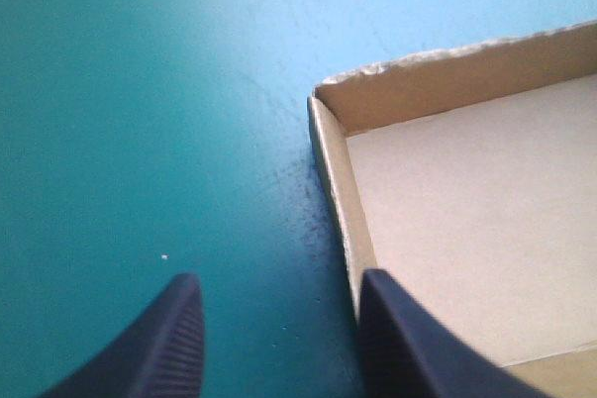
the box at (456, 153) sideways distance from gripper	right: 12.7 centimetres
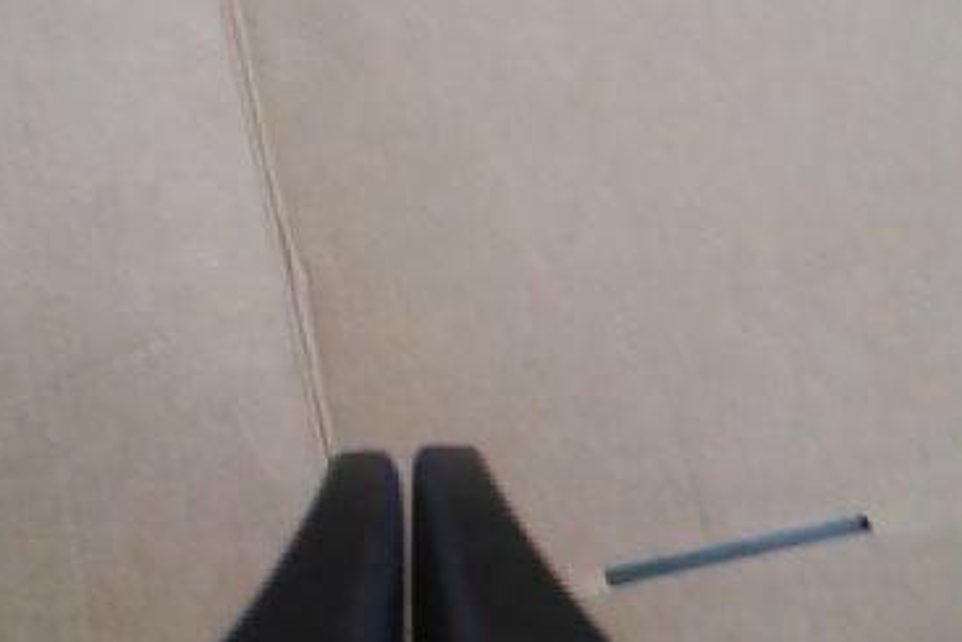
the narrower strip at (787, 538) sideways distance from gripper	right: 8.8 centimetres
